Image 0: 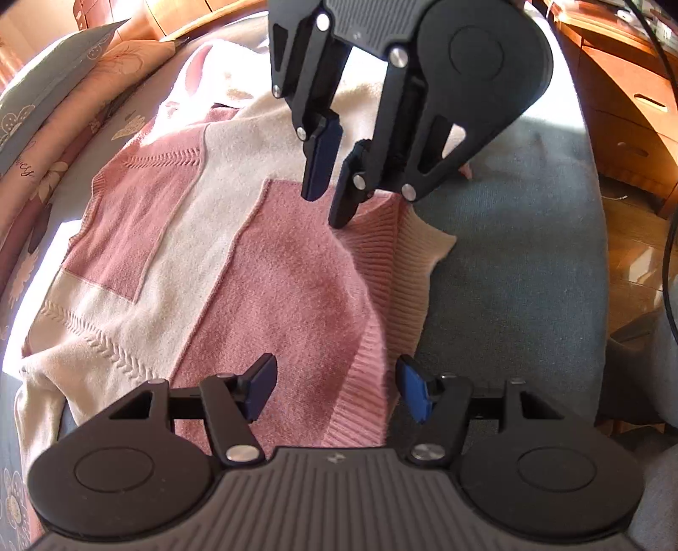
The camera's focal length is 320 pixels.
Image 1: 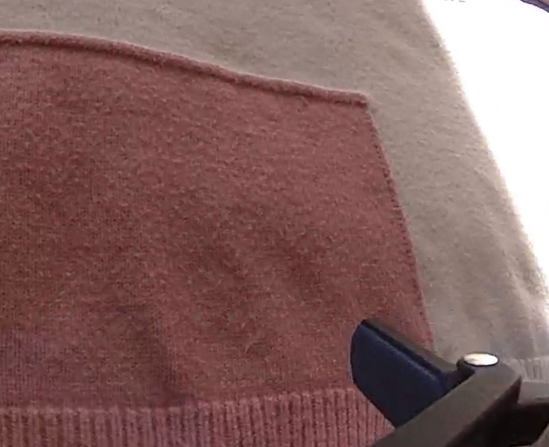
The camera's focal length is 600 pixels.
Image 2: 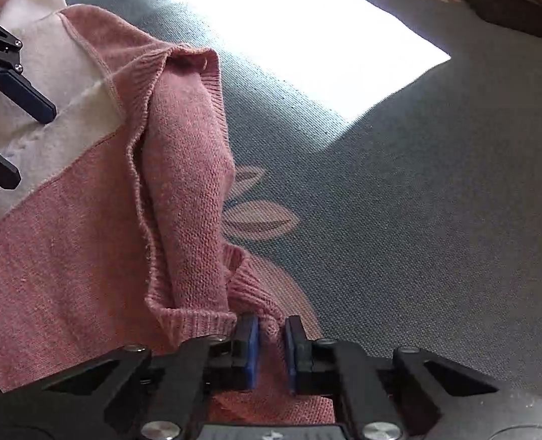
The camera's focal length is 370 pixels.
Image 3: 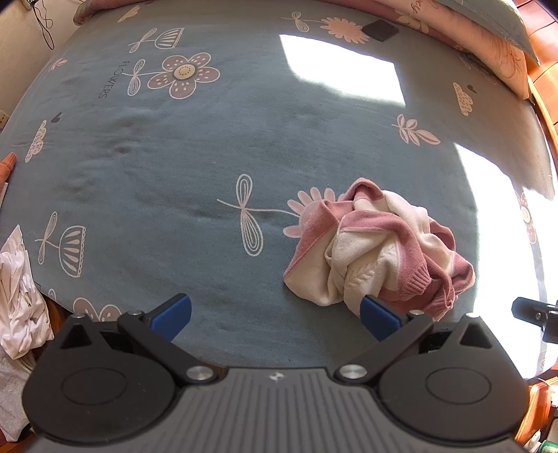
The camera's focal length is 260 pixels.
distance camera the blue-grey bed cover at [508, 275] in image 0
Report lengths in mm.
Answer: Around 163 mm
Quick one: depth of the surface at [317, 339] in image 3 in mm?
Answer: Around 393 mm
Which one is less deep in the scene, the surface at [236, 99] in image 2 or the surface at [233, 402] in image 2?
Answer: The surface at [233, 402] in image 2
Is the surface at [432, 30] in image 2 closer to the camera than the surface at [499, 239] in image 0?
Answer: No
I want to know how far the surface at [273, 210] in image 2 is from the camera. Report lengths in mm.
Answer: Around 204 mm
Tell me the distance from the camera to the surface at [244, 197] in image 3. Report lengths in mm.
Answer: Around 439 mm
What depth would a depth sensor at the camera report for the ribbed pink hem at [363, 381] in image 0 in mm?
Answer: Around 157 mm
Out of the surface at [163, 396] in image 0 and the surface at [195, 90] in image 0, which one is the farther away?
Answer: The surface at [195, 90] in image 0
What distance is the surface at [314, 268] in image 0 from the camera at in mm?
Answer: Around 204 mm
